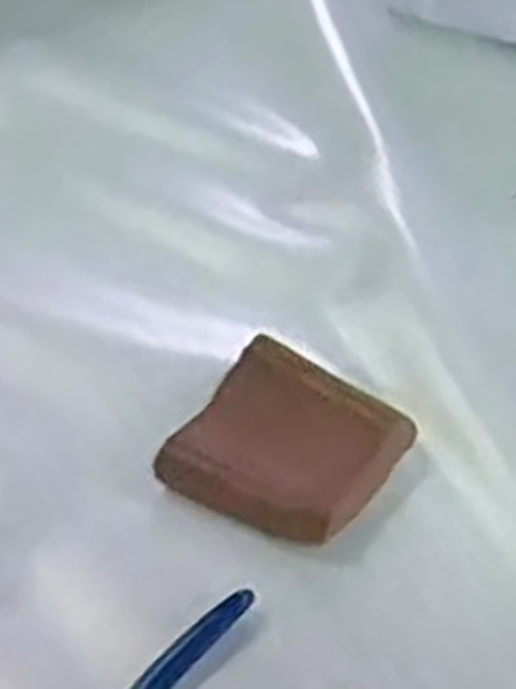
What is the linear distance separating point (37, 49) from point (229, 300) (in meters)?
0.258

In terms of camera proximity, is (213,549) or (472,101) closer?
(213,549)

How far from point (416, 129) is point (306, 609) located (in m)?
0.354

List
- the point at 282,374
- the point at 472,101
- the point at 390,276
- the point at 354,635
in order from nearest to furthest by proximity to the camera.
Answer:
the point at 354,635 → the point at 282,374 → the point at 390,276 → the point at 472,101

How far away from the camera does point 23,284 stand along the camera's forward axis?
0.687 metres

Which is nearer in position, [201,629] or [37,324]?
[201,629]

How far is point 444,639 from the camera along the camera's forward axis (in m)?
0.503

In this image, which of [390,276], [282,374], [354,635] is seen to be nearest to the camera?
[354,635]

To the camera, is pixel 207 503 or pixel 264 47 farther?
pixel 264 47

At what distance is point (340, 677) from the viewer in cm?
50.2

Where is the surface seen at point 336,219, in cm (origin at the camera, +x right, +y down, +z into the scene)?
(4.2, -6.6, 68.0)

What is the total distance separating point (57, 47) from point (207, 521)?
1.228ft

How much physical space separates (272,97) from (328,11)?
0.361 feet

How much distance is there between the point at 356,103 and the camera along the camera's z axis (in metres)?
0.765

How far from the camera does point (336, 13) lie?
831 mm

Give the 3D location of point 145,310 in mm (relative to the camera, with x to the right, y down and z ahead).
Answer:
(-57, -17, 659)

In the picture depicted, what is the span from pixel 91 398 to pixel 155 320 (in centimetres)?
5.5

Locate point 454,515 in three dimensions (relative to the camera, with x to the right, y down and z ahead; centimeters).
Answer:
(8.5, 7.4, 54.2)

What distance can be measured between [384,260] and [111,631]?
251 mm

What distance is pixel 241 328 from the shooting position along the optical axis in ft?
2.066

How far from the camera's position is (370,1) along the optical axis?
820 millimetres

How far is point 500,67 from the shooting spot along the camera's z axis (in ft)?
2.592

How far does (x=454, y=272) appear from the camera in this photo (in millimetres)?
653
